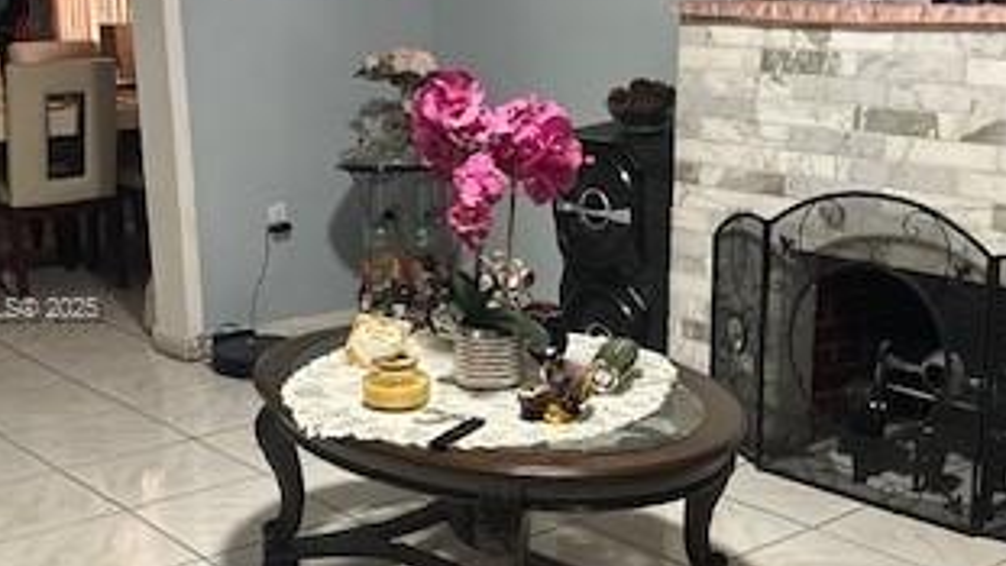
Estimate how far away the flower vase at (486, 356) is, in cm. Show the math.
Edge pixels: (452, 359), (521, 359)
True span ~ 13.4 cm
Span in pixels = 521 - 452 = 69 px
Focal length ~ 1430 px
Distance = focal length * true span / span in pixels = 1430 * 13.4 / 69 = 277.7 cm
